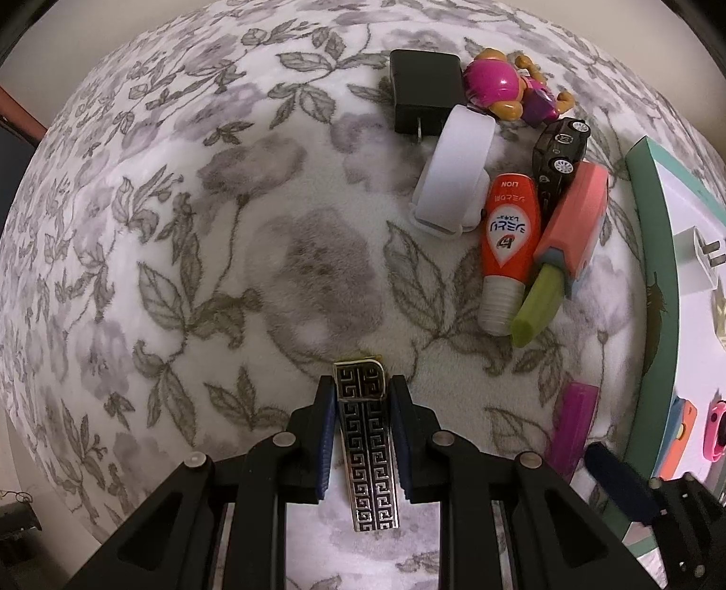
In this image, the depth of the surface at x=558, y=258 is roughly 9.9 centimeters.
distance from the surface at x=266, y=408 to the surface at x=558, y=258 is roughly 14.7 centimeters
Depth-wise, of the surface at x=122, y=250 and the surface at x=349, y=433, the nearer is the surface at x=349, y=433.
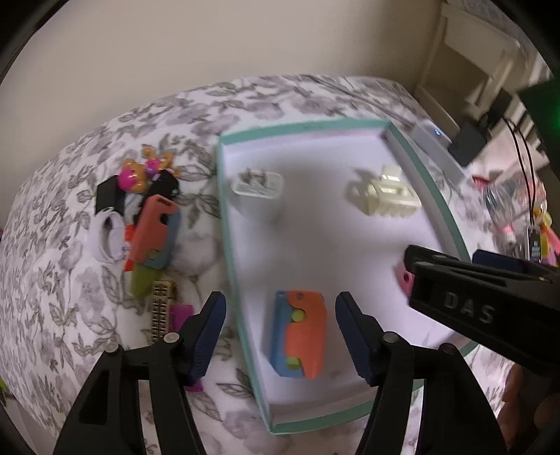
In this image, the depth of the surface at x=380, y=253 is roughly 19.4 centimeters.
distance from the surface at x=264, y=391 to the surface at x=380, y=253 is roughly 16.6 centimeters
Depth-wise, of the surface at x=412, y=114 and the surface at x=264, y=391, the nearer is the surface at x=264, y=391.
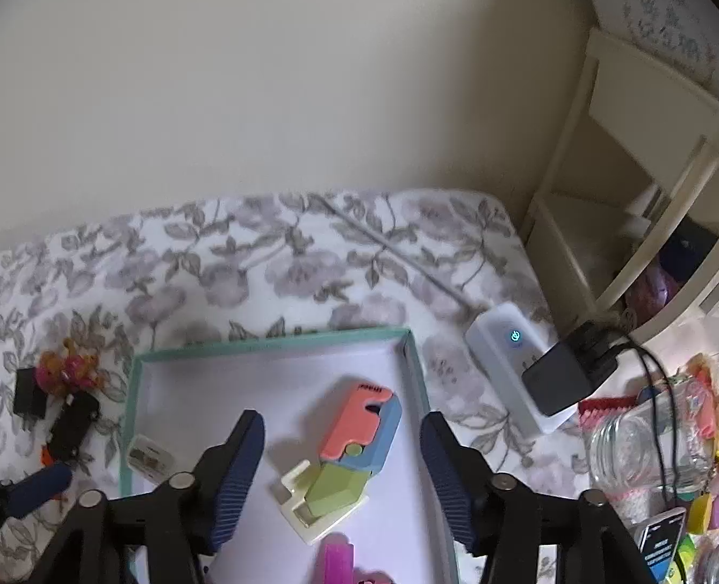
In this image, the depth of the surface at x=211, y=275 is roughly 31.8 centimeters.
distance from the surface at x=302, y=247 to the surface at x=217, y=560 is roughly 30.1 centimeters
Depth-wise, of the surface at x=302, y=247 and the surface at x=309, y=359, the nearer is the surface at x=309, y=359.
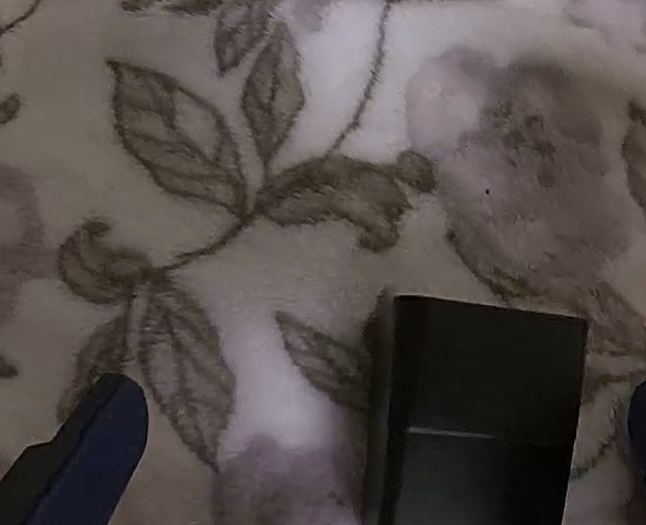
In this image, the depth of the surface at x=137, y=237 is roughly 14.5 centimeters.
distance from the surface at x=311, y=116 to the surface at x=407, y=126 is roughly 2.6 centimeters
